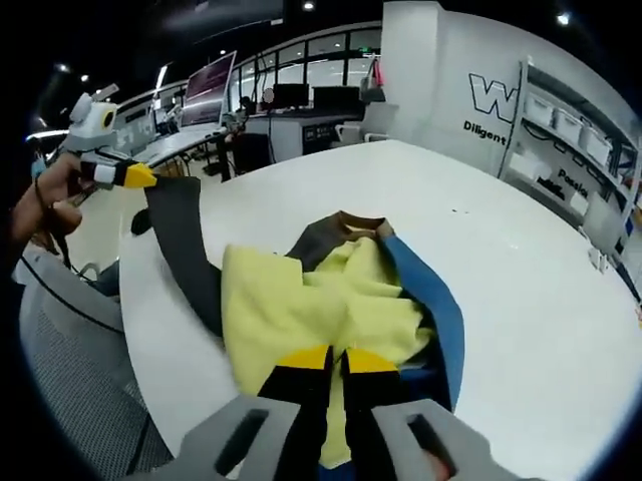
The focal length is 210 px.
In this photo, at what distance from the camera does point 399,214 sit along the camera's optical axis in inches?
14.50

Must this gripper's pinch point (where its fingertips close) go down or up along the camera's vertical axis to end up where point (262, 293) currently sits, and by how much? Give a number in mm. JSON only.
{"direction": "up", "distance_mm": 24}

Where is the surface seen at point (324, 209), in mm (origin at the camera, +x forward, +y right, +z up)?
(367, -15, 71)

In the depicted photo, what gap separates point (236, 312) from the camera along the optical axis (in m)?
0.14

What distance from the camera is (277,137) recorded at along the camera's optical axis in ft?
6.66

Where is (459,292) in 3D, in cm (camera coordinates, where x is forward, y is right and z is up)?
(23.5, 16.3, -5.4)

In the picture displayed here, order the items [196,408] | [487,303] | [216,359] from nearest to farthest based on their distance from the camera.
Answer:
[196,408]
[216,359]
[487,303]

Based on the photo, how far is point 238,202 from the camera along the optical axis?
384 mm

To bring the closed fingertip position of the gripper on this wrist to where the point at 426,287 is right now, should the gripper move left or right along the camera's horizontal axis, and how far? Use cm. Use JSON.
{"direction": "right", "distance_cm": 8.6}

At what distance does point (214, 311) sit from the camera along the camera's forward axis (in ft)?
0.59

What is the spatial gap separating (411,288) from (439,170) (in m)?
0.59

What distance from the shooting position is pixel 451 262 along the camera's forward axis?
0.911 ft

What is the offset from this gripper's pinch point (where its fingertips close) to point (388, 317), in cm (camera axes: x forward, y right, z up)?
(4.6, 3.7, -0.3)

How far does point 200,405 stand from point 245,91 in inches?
253.37

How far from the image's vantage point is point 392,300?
0.19m

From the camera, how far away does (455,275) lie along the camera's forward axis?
257mm

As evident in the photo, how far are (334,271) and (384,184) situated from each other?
0.32 m

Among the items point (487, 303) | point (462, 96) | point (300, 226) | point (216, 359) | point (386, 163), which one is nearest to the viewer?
point (216, 359)

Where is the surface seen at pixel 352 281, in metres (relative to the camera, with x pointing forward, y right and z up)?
(0.212, 0.020, -0.031)

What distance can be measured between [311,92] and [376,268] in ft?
13.85

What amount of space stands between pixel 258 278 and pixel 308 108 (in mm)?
3102

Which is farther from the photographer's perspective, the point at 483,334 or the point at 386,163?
the point at 386,163

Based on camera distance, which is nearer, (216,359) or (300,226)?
(216,359)

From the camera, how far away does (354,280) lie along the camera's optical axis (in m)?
0.21

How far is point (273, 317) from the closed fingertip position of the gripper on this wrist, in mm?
53

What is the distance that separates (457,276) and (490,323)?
0.272 ft

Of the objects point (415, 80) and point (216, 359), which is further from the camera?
point (415, 80)
